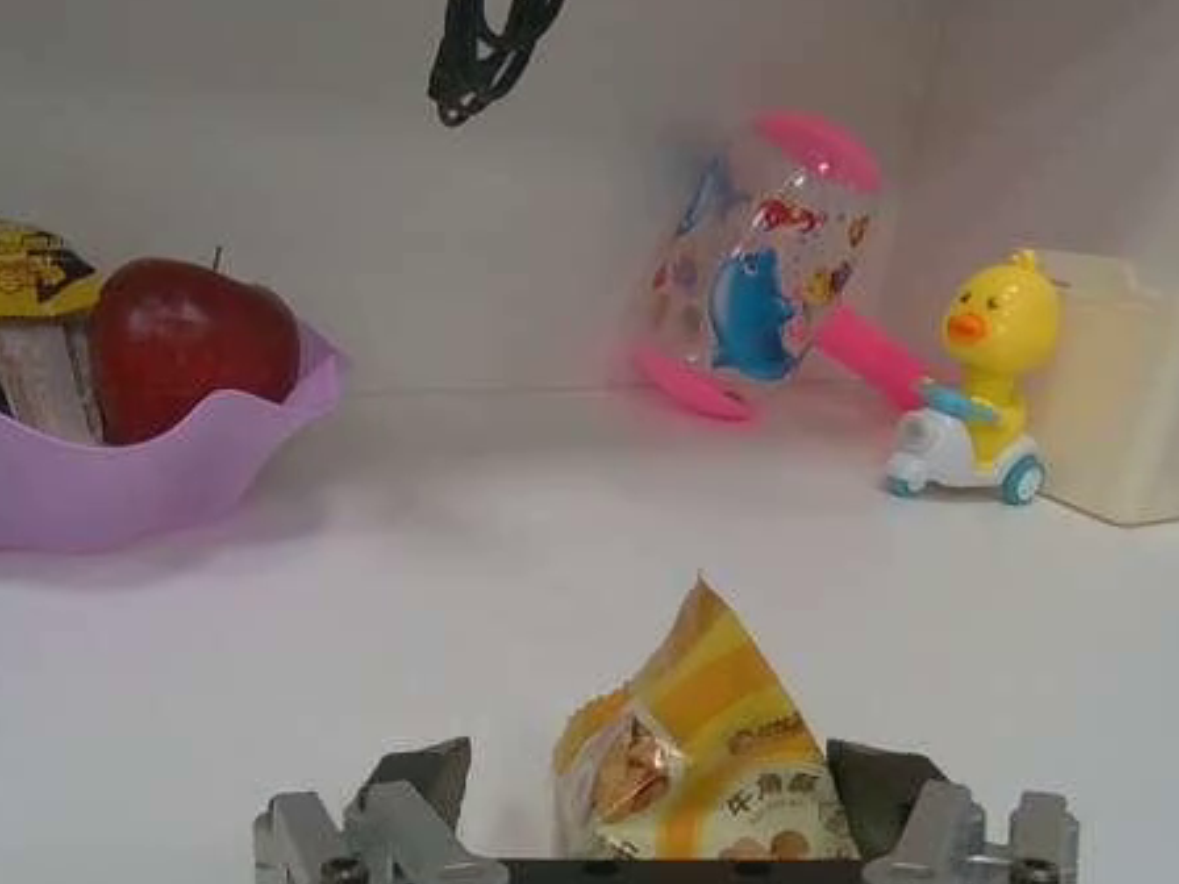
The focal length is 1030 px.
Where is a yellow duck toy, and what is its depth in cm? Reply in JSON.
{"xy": [988, 369], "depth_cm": 49.6}
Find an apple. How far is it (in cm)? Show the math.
Location: (196, 340)
Edge pixels: (89, 361), (292, 316)
Size in the image = √((292 - 89)² + (361 - 316)²) = 208 px
Actual size ≈ 7.3 cm
Distance from the camera = focal length × actual size / size in the image = 1030 × 7.3 / 208 = 36.1 cm
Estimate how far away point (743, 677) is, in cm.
18.3
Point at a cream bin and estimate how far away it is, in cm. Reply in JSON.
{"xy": [1153, 385], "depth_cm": 47.9}
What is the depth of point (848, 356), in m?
0.650
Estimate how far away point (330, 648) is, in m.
0.302
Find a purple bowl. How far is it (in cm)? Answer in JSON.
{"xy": [61, 474], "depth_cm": 30.0}
